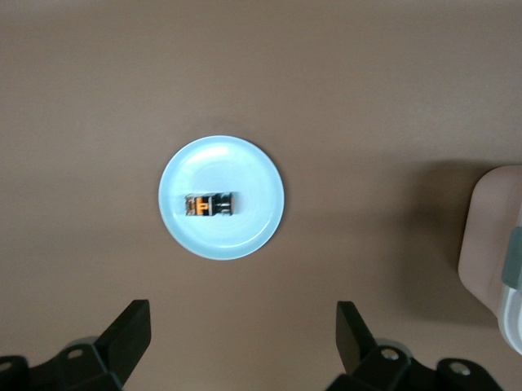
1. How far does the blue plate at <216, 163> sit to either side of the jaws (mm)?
Probably 60 millimetres left.
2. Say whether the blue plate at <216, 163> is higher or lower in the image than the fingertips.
The blue plate at <216, 163> is higher in the image.
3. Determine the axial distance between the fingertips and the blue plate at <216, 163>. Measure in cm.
Approx. 31.4 centimetres.
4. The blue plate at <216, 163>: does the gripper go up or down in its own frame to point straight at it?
You'd move up.
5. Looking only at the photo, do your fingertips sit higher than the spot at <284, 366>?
Yes.
